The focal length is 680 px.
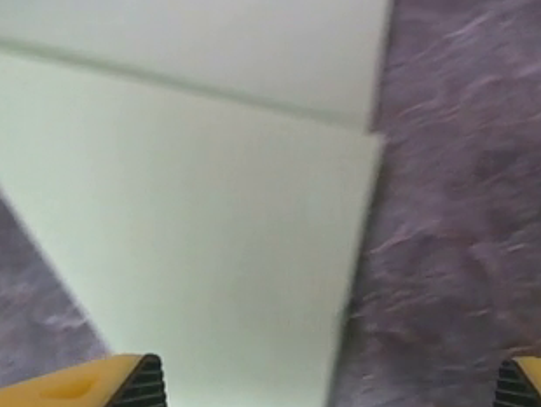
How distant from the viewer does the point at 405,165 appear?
137 mm

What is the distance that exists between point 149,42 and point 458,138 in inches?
2.88

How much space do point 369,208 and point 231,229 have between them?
0.100ft

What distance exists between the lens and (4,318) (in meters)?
0.168

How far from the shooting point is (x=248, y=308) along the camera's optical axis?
14.8 cm

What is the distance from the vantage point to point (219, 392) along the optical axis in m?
0.150

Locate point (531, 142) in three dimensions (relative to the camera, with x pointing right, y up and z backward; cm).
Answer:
(5.1, 1.2, -12.9)

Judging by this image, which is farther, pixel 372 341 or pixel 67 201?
pixel 67 201

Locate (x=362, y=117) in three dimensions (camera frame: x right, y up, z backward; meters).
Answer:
(0.019, 0.018, -0.140)

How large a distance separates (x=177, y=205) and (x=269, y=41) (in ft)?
0.136

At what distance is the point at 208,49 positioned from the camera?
0.152 metres

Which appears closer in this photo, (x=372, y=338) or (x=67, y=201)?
(x=372, y=338)

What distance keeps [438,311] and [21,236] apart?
98 millimetres

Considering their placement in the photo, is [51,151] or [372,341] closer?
[372,341]

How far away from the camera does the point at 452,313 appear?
0.134 meters

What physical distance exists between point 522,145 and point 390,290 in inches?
1.54

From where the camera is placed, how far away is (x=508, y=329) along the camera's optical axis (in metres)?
0.131

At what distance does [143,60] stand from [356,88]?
0.051 meters

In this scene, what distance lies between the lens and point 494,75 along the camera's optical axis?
13.1 centimetres

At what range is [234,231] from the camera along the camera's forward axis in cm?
14.9

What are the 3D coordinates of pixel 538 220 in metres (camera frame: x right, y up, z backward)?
(0.052, -0.003, -0.129)
